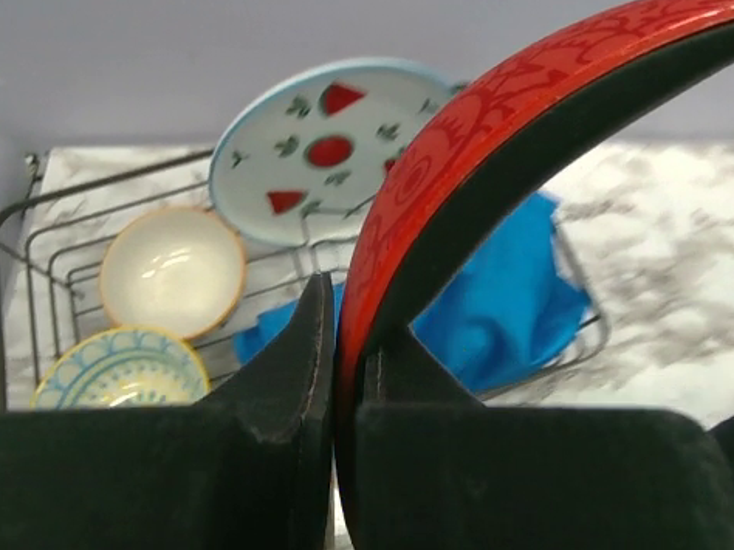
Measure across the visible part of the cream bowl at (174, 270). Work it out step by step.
Physical span ≈ 11.5 cm
Edge pixels: (104, 254), (245, 284)
Span in the image = √((245 − 104)² + (284 − 254)²) = 144 px
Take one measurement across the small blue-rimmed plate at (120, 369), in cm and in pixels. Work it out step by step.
Physical span ≈ 10.6 cm
Edge pixels: (48, 368), (202, 362)
Span in the image = √((202 − 48)² + (368 − 362)²) = 154 px
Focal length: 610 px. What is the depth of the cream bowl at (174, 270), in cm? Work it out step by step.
Depth = focal length × physical span / span in the image = 610 × 11.5 / 144 = 48.7 cm
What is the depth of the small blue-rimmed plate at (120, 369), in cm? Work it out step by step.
Depth = focal length × physical span / span in the image = 610 × 10.6 / 154 = 42.0 cm
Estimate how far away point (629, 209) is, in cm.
59.6
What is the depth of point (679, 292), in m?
0.559
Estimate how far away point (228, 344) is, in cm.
51.2
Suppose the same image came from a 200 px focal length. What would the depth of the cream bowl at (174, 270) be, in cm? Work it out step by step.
Depth = focal length × physical span / span in the image = 200 × 11.5 / 144 = 16.0 cm
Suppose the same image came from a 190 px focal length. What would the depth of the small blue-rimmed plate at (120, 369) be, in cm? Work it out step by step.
Depth = focal length × physical span / span in the image = 190 × 10.6 / 154 = 13.1 cm
